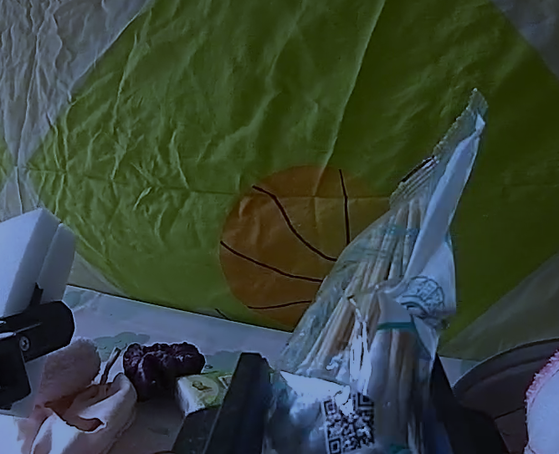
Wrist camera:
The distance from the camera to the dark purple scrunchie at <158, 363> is 33.0 cm.
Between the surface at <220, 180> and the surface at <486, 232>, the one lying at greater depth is the surface at <220, 180>.
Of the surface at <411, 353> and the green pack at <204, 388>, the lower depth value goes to the surface at <411, 353>.
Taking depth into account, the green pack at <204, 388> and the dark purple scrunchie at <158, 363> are 3.9 cm apart.
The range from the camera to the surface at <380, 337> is 10.1 cm.
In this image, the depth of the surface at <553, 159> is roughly 31.6 cm.
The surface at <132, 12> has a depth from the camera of 40.2 cm.
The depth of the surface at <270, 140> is 38.2 cm.
